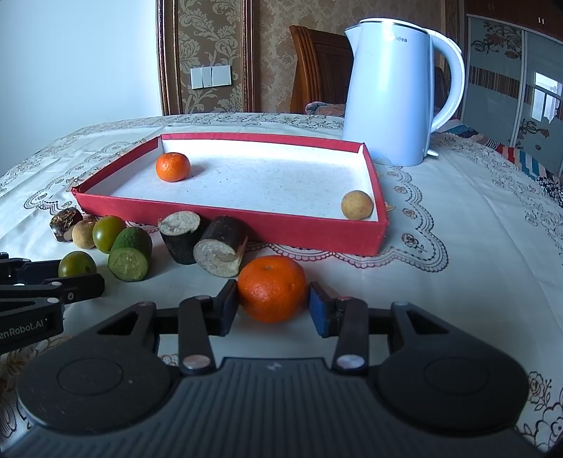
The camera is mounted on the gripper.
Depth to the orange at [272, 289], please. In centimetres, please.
About 12.4 centimetres.

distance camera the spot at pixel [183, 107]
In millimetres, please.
About 953 millimetres.

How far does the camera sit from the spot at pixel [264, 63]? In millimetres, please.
About 1078 millimetres.

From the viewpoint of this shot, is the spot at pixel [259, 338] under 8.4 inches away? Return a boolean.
True

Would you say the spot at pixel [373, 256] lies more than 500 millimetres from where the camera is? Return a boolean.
False

